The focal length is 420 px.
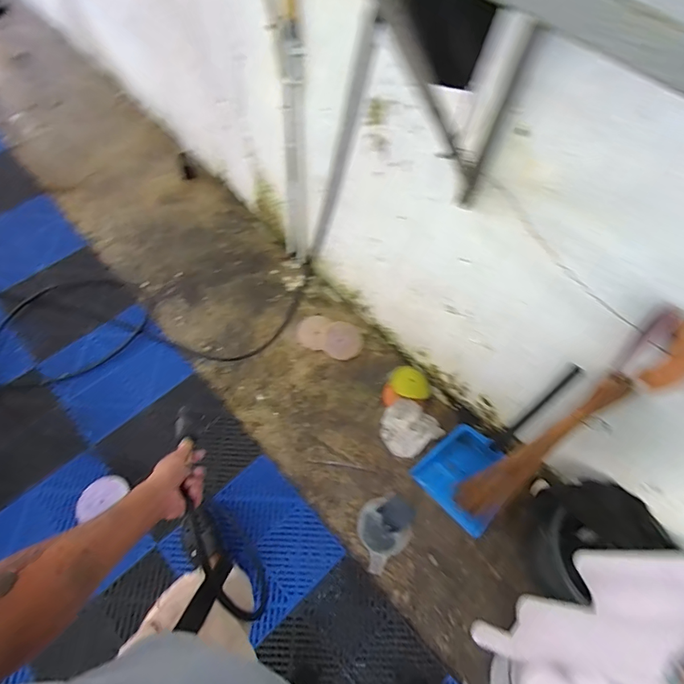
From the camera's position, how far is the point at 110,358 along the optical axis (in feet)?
5.138

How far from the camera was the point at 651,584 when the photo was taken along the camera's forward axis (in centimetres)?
65.6

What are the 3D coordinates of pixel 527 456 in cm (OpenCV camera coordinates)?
(47.5, 29.4, 108.9)

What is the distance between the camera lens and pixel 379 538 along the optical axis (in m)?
1.169

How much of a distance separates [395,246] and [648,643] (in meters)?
1.018

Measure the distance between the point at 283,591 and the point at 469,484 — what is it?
2.022ft

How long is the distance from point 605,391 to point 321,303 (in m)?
1.050

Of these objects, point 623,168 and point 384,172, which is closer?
point 623,168

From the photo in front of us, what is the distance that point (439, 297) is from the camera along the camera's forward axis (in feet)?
3.991

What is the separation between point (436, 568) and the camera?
4.074 ft

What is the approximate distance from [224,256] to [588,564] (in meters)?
1.613

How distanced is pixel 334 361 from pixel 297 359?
13.6 centimetres

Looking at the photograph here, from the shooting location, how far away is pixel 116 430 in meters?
1.447

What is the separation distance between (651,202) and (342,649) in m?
1.263

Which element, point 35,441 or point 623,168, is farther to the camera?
point 35,441

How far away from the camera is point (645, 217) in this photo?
73.7 centimetres

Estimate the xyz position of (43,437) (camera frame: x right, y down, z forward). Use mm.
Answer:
(-1005, 323, 1432)

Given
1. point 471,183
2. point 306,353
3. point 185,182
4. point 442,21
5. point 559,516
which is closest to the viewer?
point 442,21

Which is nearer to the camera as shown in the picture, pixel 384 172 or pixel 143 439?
pixel 384 172

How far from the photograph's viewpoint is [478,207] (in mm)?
918

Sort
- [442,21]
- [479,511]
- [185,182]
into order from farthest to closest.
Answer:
[185,182] > [479,511] > [442,21]

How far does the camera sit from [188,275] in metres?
1.746

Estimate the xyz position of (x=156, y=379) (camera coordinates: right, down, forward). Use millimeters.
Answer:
(-672, 137, 1541)
